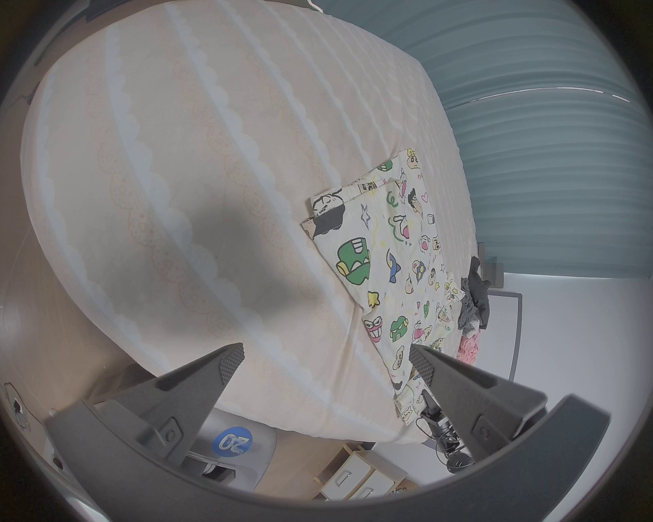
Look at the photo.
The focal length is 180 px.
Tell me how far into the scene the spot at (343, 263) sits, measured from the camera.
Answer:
0.170 meters.
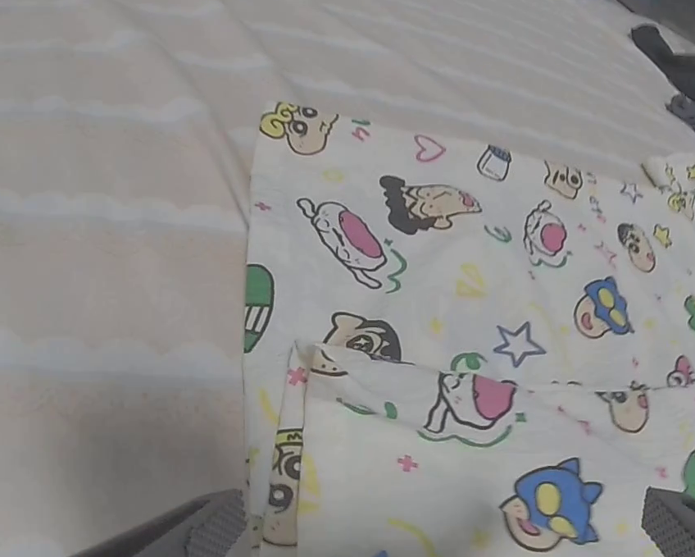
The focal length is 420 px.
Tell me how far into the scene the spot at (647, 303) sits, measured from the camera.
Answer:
0.254 meters.
